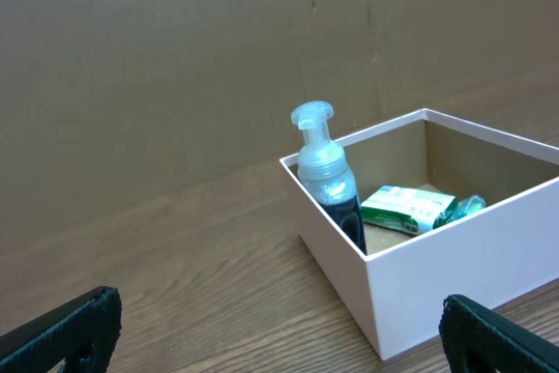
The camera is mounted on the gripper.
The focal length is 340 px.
Follow the gripper's pointing line: does it get within 1 inch of the small bottle near column 325, row 174?
A) Yes
B) No
Answer:
B
How far does the camera sit from the small bottle near column 325, row 174?
A) 5.4 inches
B) 11.1 inches
Answer:
B
